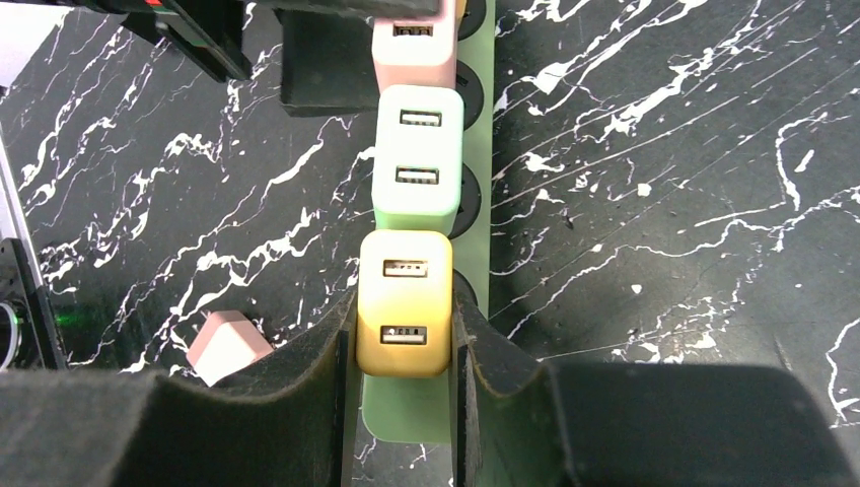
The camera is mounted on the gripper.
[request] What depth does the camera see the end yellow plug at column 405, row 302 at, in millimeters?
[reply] About 118 mm.
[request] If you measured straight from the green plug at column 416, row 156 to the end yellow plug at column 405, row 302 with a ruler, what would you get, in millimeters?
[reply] Just about 40 mm.
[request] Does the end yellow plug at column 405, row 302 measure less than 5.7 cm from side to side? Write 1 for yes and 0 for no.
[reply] 1
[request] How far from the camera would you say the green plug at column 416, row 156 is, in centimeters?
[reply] Close to 12 cm.
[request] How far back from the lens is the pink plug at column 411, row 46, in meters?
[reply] It's about 0.13 m away.
